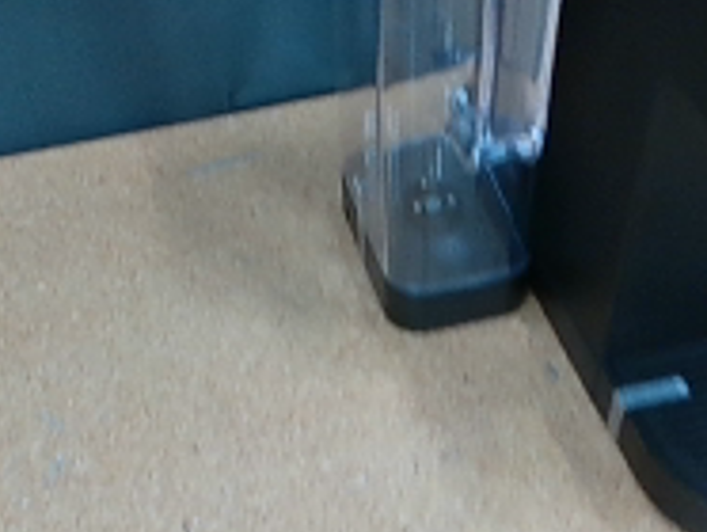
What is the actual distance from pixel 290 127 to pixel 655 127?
311mm

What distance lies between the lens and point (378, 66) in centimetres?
47.3

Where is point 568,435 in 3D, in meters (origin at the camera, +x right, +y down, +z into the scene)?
(0.099, 0.078, 0.532)

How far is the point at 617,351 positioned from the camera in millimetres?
522

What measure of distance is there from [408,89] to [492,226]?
9.8 cm

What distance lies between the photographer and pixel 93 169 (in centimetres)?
67.8

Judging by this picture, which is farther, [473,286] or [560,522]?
[473,286]

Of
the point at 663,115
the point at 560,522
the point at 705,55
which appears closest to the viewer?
the point at 705,55

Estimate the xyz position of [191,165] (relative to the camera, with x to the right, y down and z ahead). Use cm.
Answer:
(-9.4, -5.8, 67.9)

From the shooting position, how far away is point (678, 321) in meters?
0.517

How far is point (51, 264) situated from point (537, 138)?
29.1cm

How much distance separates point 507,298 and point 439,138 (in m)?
0.109

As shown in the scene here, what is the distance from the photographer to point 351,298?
0.598 metres

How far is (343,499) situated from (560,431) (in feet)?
0.348

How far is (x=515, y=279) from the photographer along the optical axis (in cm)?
57.3

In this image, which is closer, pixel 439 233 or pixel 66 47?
pixel 439 233

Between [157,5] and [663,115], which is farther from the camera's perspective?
[157,5]

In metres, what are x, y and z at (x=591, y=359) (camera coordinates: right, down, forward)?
(0.110, 0.043, 0.535)

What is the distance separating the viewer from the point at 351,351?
572mm

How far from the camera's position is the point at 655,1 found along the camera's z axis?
0.405 meters

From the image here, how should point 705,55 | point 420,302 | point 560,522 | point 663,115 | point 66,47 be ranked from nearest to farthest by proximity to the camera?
1. point 705,55
2. point 663,115
3. point 560,522
4. point 420,302
5. point 66,47

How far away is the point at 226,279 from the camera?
612mm

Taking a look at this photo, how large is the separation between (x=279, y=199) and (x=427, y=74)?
197mm
